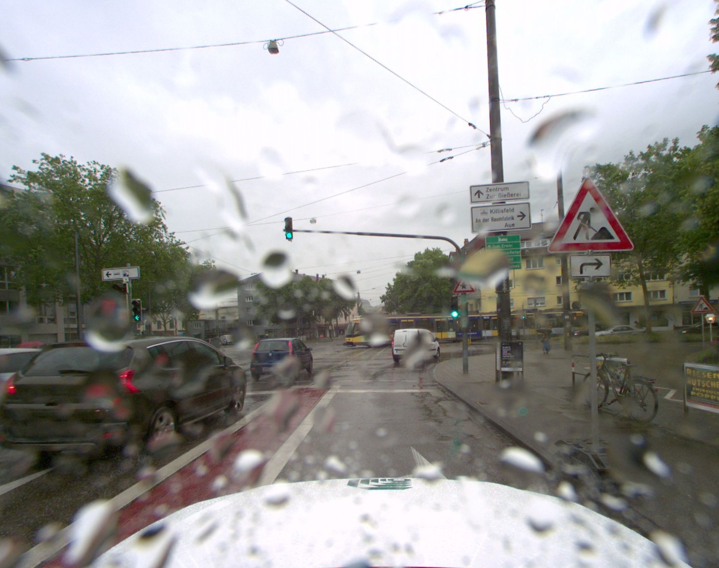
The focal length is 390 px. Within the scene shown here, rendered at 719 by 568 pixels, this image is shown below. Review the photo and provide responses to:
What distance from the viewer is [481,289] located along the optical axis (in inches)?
462

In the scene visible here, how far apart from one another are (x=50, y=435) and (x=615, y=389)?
8.30m

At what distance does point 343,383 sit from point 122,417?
792 centimetres

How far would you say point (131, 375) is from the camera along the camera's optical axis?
15.4 ft

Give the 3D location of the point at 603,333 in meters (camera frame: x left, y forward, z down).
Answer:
(-22.07, 33.81, 4.43)

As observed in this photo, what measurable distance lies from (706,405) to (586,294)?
54.6 meters

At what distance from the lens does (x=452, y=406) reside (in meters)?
7.74

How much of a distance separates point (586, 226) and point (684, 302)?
5925cm

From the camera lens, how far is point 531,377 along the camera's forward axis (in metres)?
12.3

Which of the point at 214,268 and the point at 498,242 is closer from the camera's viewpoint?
the point at 498,242

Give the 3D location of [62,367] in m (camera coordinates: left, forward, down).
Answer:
(3.41, 4.52, 0.97)

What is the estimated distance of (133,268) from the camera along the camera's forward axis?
15398 millimetres

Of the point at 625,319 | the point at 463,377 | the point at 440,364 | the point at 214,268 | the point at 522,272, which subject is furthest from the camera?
the point at 214,268

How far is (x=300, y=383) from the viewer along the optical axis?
514 inches

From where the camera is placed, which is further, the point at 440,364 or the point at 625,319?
the point at 625,319

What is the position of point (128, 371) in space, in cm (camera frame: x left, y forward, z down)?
(278, 471, 106)

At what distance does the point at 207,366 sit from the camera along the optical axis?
6.56m

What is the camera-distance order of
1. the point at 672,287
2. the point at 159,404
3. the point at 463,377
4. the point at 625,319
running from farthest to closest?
the point at 625,319, the point at 672,287, the point at 463,377, the point at 159,404

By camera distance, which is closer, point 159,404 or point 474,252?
point 159,404

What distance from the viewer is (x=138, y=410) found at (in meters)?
4.69

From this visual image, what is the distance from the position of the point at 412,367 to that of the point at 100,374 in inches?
647

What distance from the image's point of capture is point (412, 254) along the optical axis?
12200 mm

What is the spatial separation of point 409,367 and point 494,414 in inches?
529
